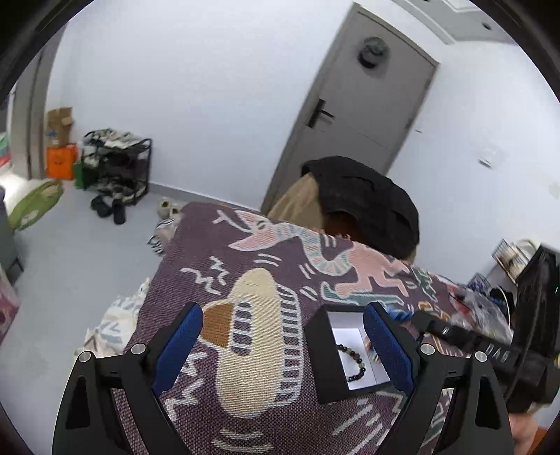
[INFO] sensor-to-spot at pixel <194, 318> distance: 9.7 centimetres
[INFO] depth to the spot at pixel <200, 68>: 103.7 centimetres
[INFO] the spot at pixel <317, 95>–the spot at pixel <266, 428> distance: 165.9 centimetres
